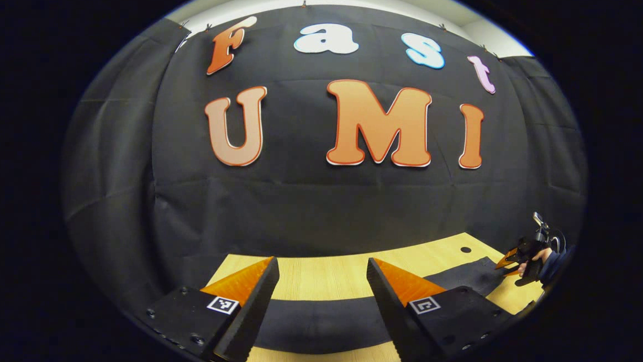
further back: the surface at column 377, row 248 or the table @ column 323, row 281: the surface at column 377, row 248
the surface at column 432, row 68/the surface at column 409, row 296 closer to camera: the surface at column 409, row 296
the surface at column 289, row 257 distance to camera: 26.4 inches
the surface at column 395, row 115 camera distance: 20.9 inches
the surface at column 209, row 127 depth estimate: 21.5 inches
